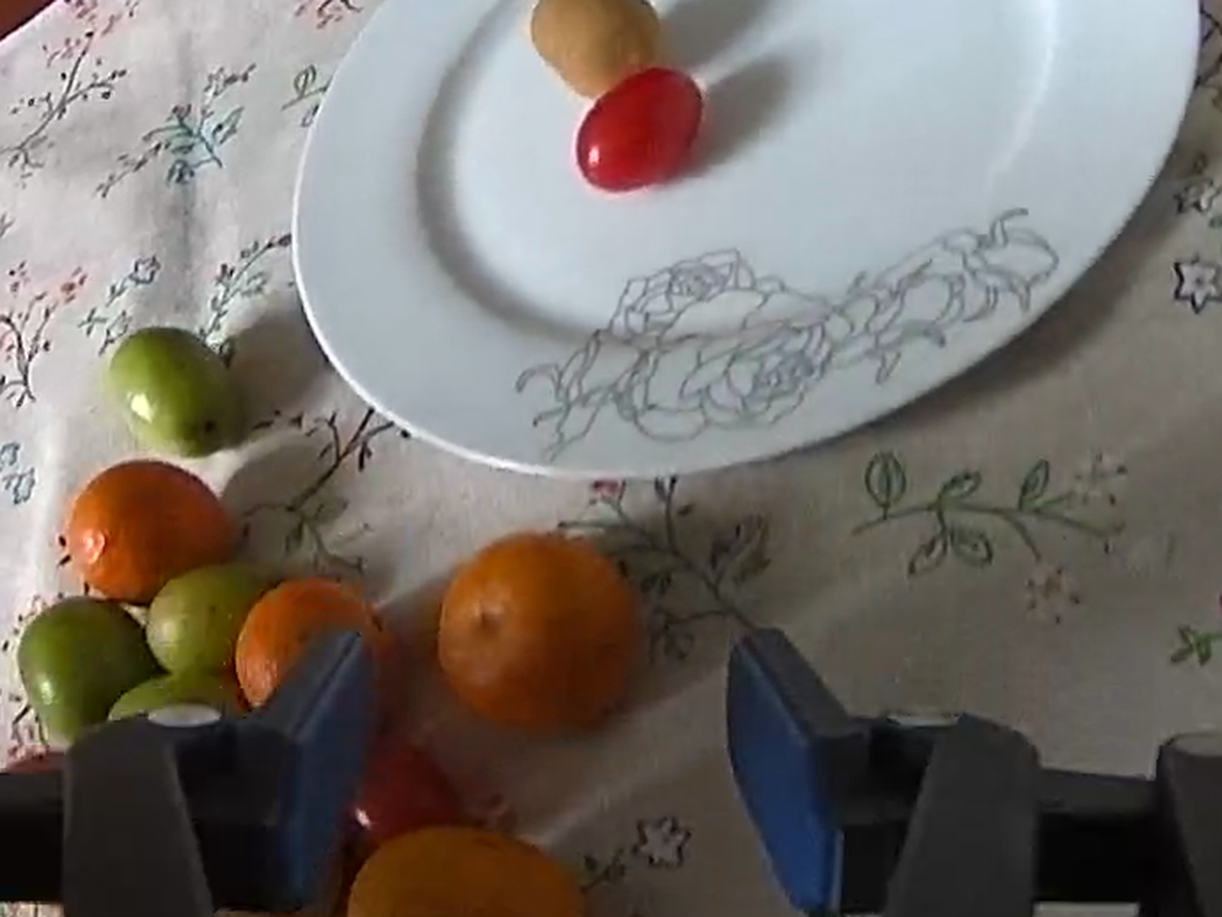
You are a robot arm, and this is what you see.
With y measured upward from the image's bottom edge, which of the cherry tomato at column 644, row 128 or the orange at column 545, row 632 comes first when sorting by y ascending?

the orange

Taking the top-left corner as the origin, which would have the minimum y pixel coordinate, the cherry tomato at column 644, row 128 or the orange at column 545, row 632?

the cherry tomato

